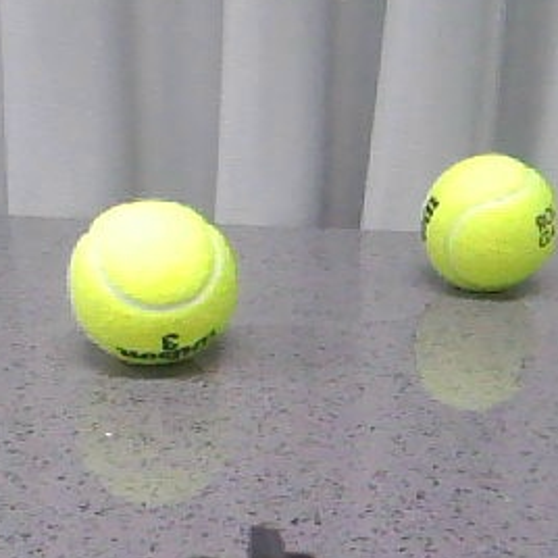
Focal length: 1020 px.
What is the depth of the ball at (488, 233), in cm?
48.4
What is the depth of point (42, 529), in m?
0.291
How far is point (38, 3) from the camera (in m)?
0.578
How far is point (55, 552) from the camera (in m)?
0.280
